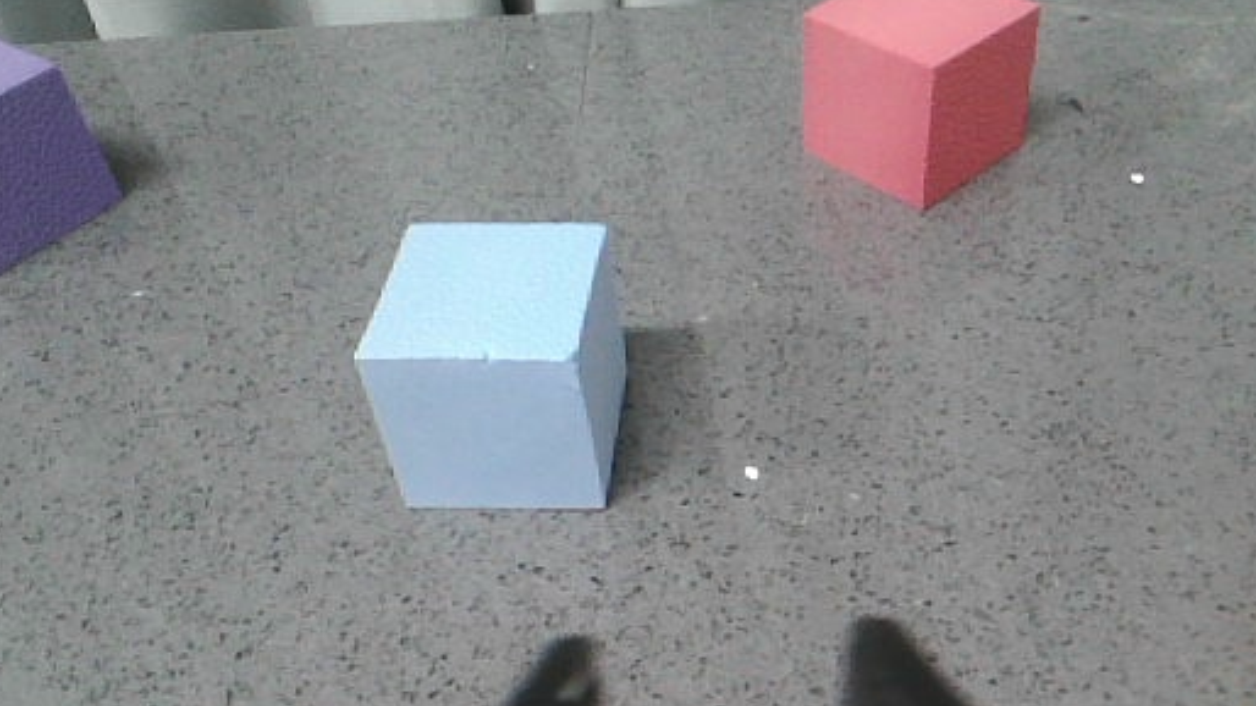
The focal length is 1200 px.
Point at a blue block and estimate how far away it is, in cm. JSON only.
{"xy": [489, 355], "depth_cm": 31.4}
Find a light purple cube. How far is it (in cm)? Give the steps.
Location: (28, 174)
Opposite edges: (32, 54), (32, 252)
Size in the image = 252 − 54 = 198 px
True size ≈ 7.2 cm
Depth = focal length × true size ÷ size in the image = 1200 × 7.2 ÷ 198 = 43.6 cm
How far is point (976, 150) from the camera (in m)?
0.451
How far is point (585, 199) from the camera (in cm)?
46.7
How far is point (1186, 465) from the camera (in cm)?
35.2
